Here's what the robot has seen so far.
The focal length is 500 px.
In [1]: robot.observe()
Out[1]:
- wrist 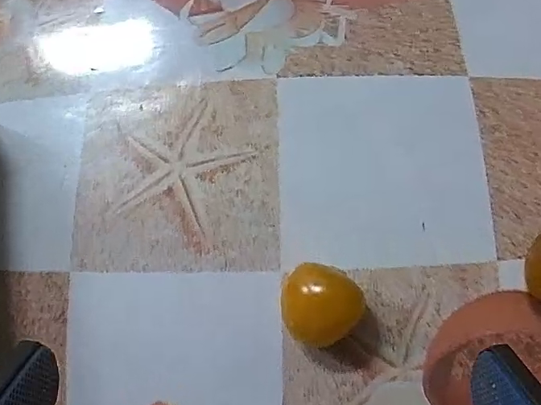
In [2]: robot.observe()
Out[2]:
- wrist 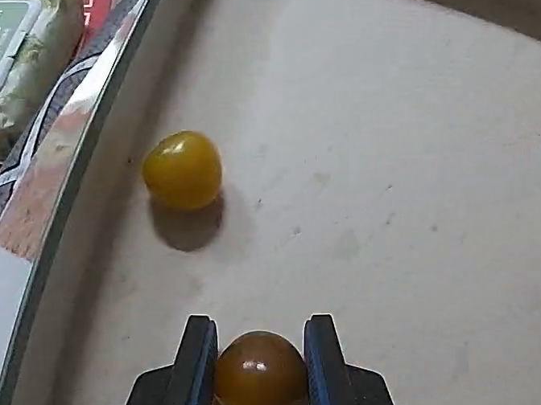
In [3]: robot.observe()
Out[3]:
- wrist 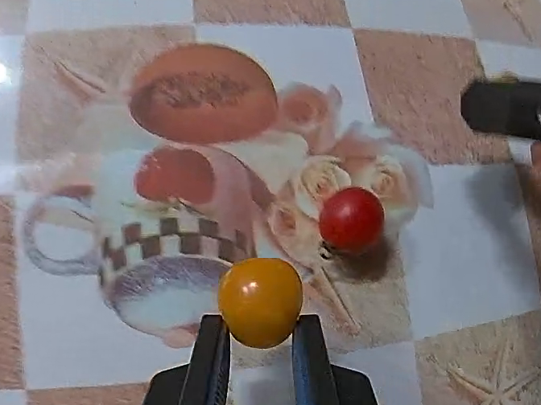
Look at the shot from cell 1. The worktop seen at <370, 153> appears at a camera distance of 15 cm.
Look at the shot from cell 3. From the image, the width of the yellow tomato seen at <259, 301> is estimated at 2 cm.
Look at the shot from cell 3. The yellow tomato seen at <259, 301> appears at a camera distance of 12 cm.
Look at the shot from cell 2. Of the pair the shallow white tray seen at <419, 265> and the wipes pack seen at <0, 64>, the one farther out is the wipes pack.
